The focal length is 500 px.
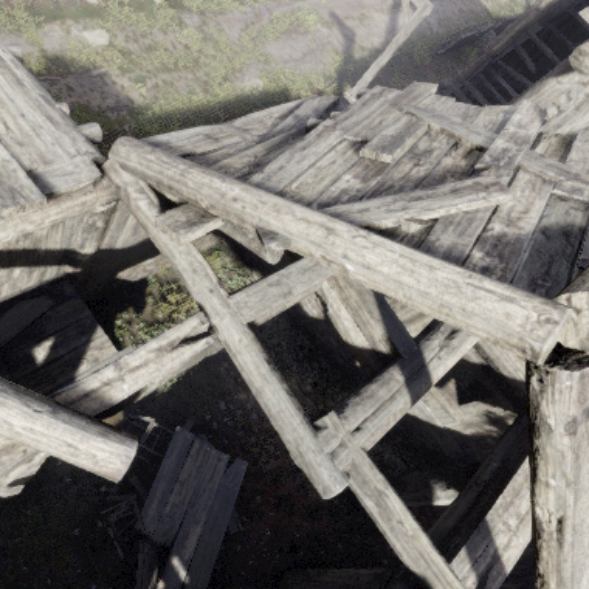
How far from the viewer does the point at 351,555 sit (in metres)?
9.71

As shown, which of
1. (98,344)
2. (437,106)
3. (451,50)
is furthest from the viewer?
(451,50)

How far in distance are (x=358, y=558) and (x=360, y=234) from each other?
774 cm

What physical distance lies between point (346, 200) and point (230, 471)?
18.1ft

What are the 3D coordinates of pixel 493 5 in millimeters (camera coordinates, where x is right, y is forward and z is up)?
(11316, 31537, 16943)

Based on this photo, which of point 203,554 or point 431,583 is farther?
point 203,554

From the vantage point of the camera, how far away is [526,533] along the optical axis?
271 inches

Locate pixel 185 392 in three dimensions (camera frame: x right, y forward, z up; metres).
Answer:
(-2.29, 9.95, -2.03)

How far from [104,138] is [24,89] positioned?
24.0 feet

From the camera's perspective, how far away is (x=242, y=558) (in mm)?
8786

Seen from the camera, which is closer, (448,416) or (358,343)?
(358,343)

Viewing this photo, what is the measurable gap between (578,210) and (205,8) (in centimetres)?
1719

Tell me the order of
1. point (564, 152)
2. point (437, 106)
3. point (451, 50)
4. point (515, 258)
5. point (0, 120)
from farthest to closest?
point (451, 50)
point (437, 106)
point (564, 152)
point (0, 120)
point (515, 258)

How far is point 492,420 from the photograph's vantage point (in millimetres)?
10144

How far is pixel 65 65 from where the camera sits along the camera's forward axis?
526 inches

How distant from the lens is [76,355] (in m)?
7.65

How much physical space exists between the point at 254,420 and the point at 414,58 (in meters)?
20.3

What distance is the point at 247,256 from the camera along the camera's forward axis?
42.3 ft

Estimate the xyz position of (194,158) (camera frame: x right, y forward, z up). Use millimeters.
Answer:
(-1362, 6481, 1800)

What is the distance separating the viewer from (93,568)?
7.59m

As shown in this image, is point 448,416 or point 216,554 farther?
point 448,416

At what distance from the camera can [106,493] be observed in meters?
8.35

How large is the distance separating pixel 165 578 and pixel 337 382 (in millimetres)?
5975
